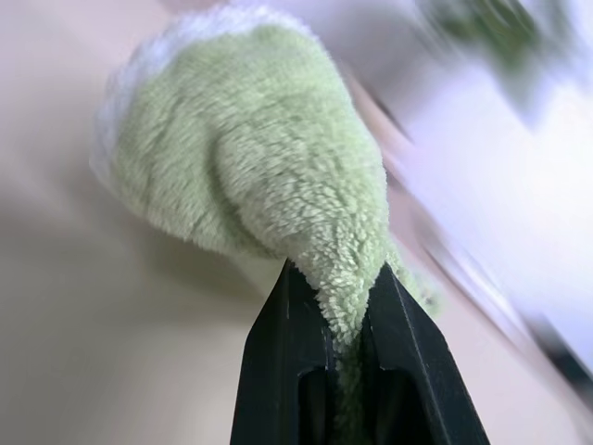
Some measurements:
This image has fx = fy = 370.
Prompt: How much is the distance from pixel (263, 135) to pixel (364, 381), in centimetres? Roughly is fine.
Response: Somewhere around 5 centimetres.

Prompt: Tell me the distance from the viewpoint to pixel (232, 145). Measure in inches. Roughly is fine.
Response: Roughly 3 inches from the viewpoint.

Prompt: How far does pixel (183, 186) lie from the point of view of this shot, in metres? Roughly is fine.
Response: It's roughly 0.08 metres from the lens.

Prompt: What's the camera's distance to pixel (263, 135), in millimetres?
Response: Approximately 73 millimetres.

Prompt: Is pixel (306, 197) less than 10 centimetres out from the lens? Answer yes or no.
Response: yes

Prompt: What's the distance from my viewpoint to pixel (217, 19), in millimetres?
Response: That's 85 millimetres.

